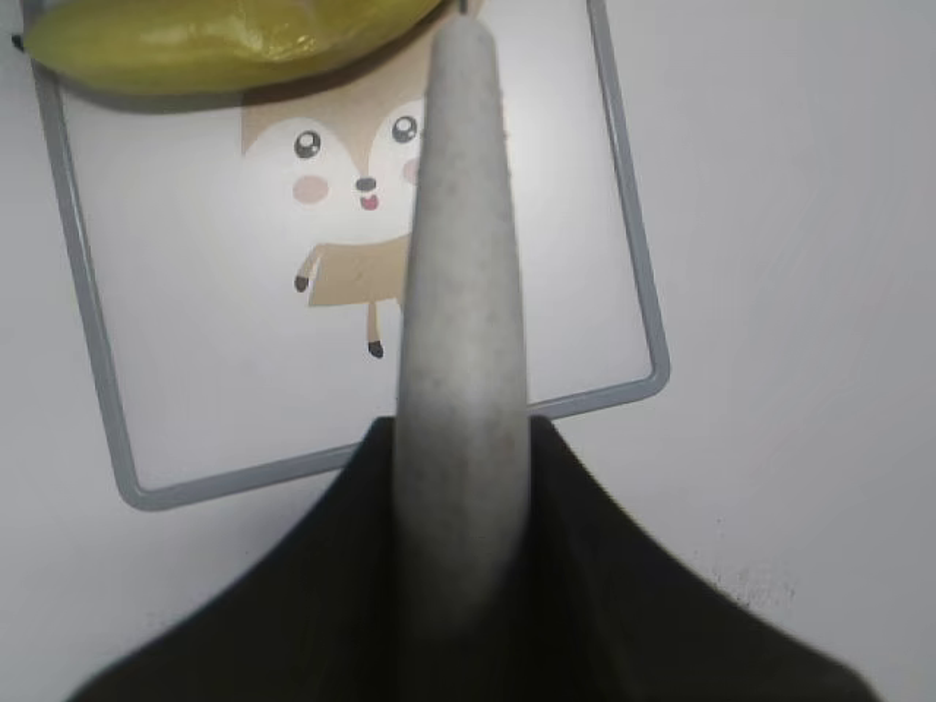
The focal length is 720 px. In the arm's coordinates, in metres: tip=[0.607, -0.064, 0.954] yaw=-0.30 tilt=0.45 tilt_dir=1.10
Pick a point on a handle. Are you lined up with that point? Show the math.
Handle: pixel (459, 263)
Where the gripper would land: (464, 474)
Error right in the picture ≈ -0.003 m
Error up in the picture ≈ 0.033 m
Picture right, in the arm's axes = (cos(yaw), sin(yaw)) = (cos(-0.30), sin(-0.30)) = (0.955, -0.296)
Picture up, in the arm's axes = (-sin(yaw), cos(yaw)) = (0.296, 0.955)
Move = error right × picture right + error up × picture up = -0.003 × (0.955, -0.296) + 0.033 × (0.296, 0.955) = (0.007, 0.032) m
Goal = tip + move = (0.607, -0.064) + (0.007, 0.032) = (0.614, -0.032) m
Length of the move = √(0.007² + 0.032²) = 0.033 m
Lined up (within 0.02 m)? 0.033 ≥ 0.02, so no
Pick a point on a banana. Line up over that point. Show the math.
Banana: pixel (220, 38)
Where the gripper would land: (464, 474)
Error right in the picture ≈ -0.070 m
Error up in the picture ≈ 0.126 m
Picture right, in the arm's axes = (cos(yaw), sin(yaw)) = (cos(-0.30), sin(-0.30)) = (0.955, -0.296)
Picture up, in the arm's axes = (-sin(yaw), cos(yaw)) = (0.296, 0.955)
Move = error right × picture right + error up × picture up = -0.070 × (0.955, -0.296) + 0.126 × (0.296, 0.955) = (-0.030, 0.141) m
Goal = tip + move = (0.607, -0.064) + (-0.030, 0.141) = (0.577, 0.077) m
Length of the move = √((-0.030)² + 0.141²) = 0.144 m
Lined up to begin with (within 0.02 m)? 0.144 ≥ 0.02, so no
